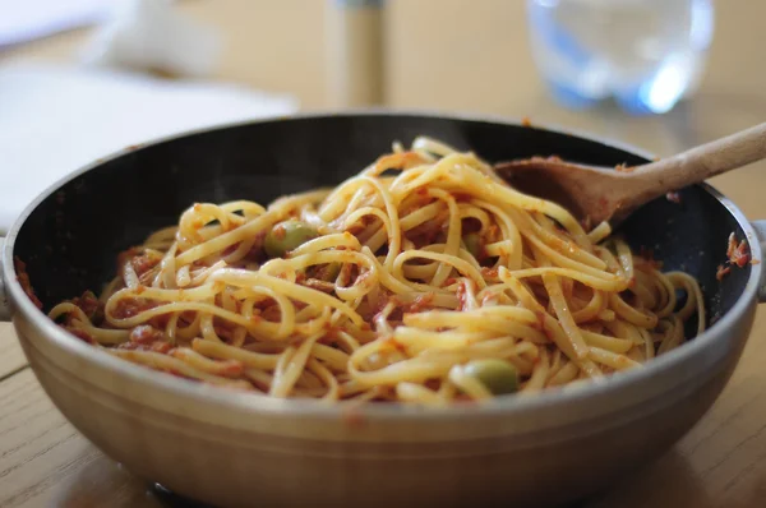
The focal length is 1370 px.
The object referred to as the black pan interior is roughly 29cm long.
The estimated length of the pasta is 24cm.
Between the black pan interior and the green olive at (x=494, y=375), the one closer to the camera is the green olive.
